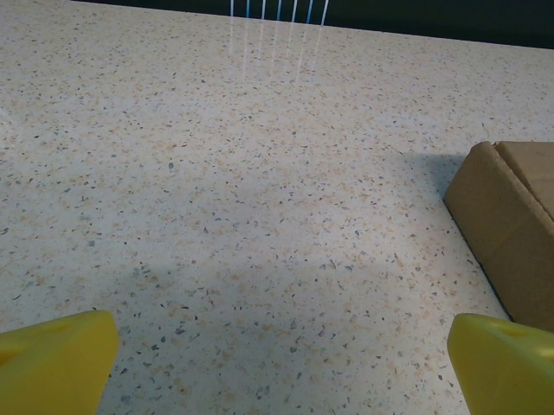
The left/right displacement of the cardboard near (499, 198) relative to the tool tip is 11.9 cm right.
Along where the gripper points, the separation between its tips and the cardboard near (499, 198) is 10.0 cm.
